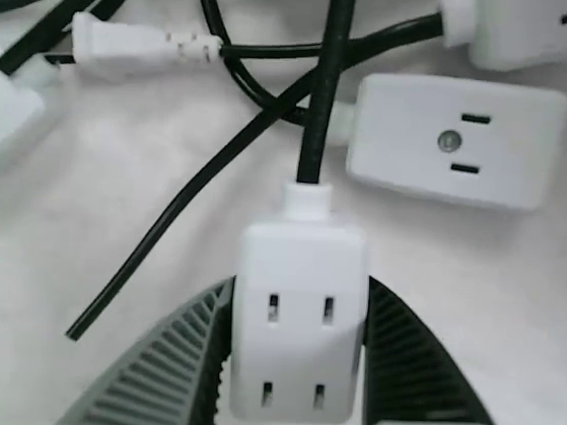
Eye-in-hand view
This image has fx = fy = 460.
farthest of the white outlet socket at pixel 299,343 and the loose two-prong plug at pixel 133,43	loose two-prong plug
